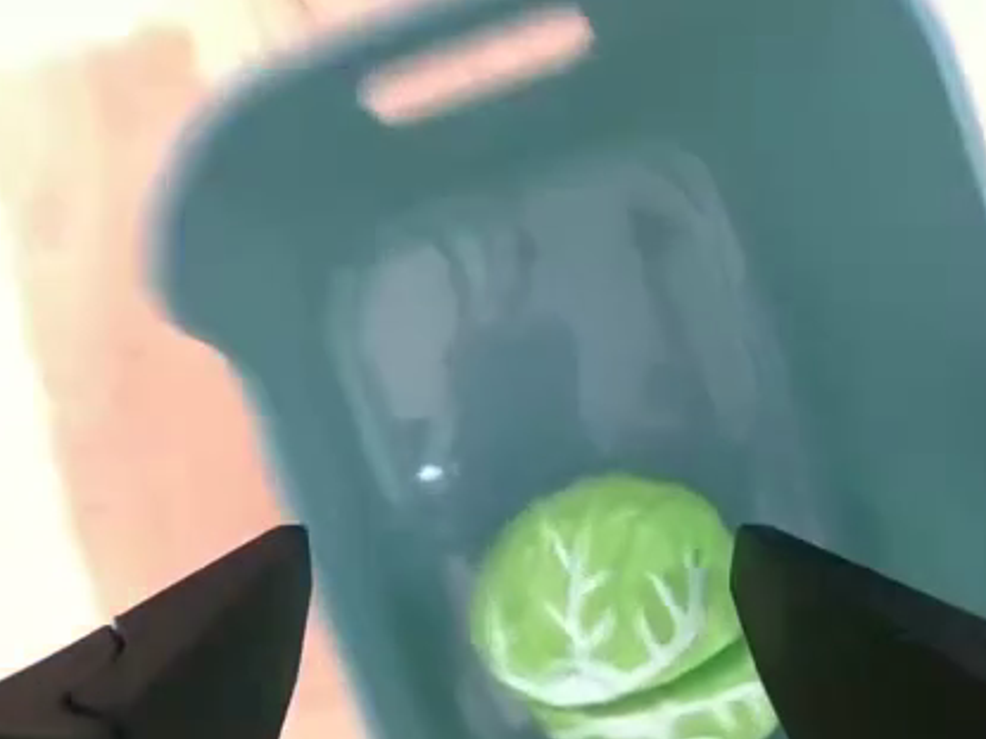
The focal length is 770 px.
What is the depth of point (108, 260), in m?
0.158
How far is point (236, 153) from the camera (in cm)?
11.1
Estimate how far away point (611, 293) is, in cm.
15.1
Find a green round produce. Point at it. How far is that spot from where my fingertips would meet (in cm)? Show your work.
Where the fingertips would meet: at (529, 568), depth ≈ 11.0 cm
Green round produce: at (602, 595), depth ≈ 12.4 cm
Forward = object depth - fingertip depth = 12.4 - 11.0 = 1.4 cm
Right of the fingertips ≈ 1.3 cm
Down from the fingertips ≈ 0.7 cm
Distance = sqrt(forward^2 + right^2 + down^2) = sqrt(1.4^2 + 1.3^2 + 0.7^2) = 2.0 cm
